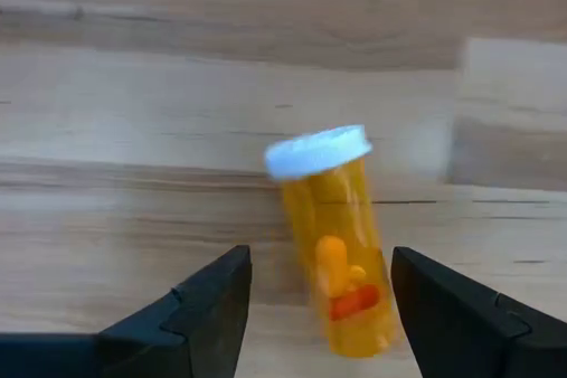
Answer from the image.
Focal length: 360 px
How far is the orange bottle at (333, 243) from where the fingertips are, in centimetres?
1.1 centimetres

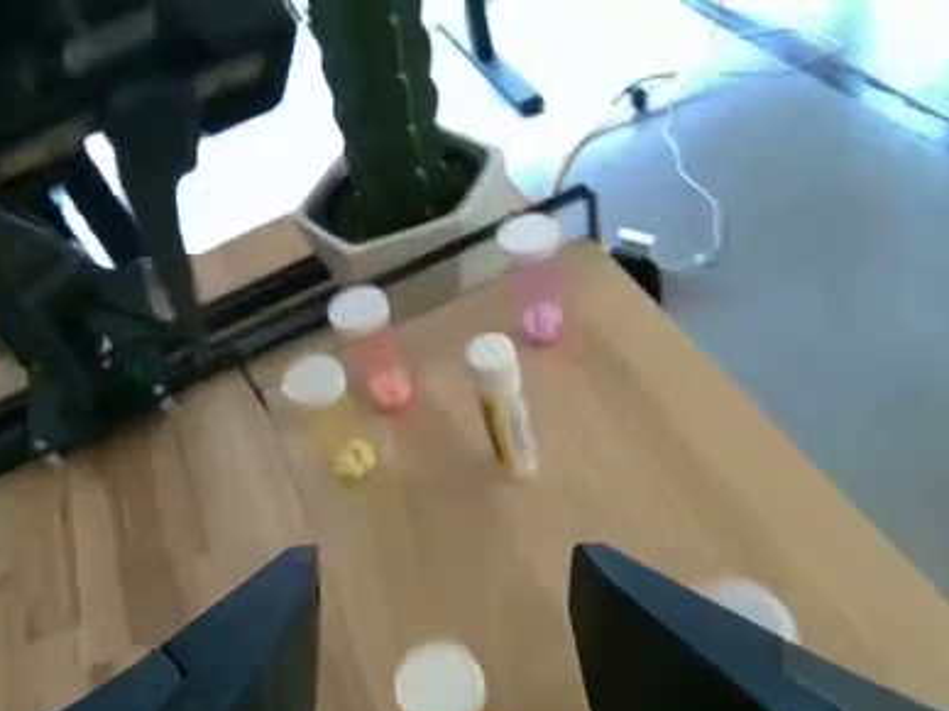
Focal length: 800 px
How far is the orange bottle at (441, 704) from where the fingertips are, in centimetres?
13.5 centimetres

